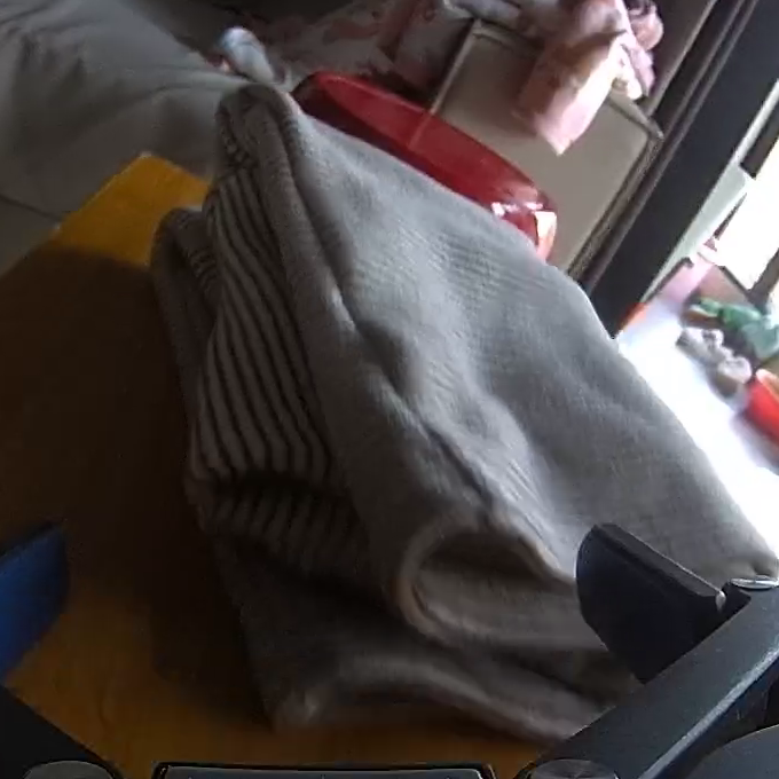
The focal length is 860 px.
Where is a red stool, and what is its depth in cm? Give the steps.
Position in the image: (351, 104)
Opposite edges: (311, 76), (556, 227)
Apparent span = sqrt((556 - 311)^2 + (227 - 76)^2) = 288 px
Actual span ≈ 22.8 cm
Depth = focal length * actual span / apparent span = 860 * 22.8 / 288 = 68.1 cm
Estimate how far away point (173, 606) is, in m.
0.19
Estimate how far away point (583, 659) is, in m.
0.21
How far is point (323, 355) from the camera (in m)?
0.19
